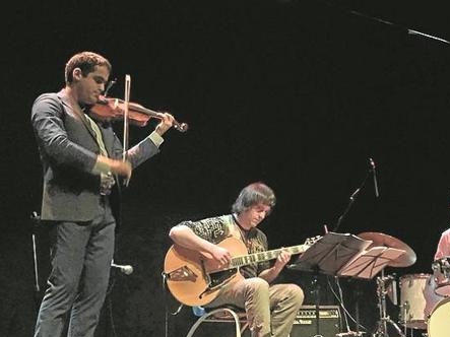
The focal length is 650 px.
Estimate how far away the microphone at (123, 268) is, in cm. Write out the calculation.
Edges: (110, 265), (133, 271)
True span parallel to the image plane ≈ 15.9 cm
Span in pixels = sqrt((133 - 110)^2 + (271 - 265)^2) = 24 px
Depth = focal length * true span / span in pixels = 650 * 15.9 / 24 = 430.6 cm
